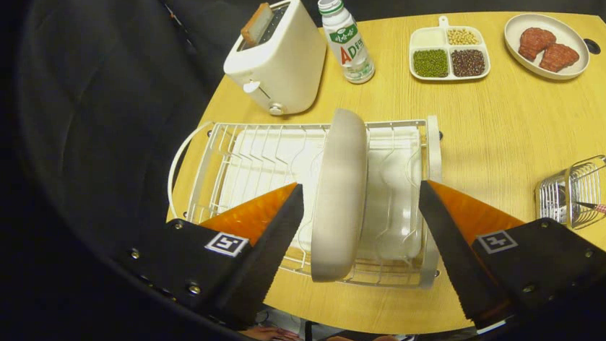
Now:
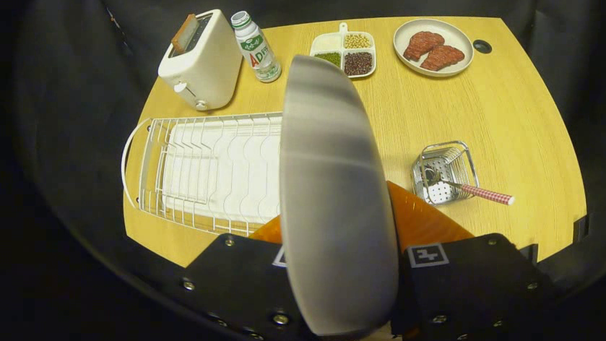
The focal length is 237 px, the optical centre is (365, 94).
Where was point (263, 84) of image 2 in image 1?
[354, 86]
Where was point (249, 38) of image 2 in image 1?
[341, 28]
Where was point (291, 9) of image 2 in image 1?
[377, 4]
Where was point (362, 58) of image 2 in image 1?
[473, 57]
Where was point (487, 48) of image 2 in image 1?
[595, 48]
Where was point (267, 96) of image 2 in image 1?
[358, 100]
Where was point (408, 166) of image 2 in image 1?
[532, 186]
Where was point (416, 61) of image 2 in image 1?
[533, 61]
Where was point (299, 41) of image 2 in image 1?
[393, 37]
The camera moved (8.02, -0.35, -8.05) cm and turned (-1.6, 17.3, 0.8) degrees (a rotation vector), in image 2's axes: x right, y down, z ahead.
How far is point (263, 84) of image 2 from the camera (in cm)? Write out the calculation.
Same point in image 1: (354, 86)
Lens distortion: too large to triangulate
Depth ≈ 51.7 cm
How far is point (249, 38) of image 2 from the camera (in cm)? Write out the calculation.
Same point in image 1: (341, 28)
Lens distortion: too large to triangulate
Depth ≈ 40.5 cm
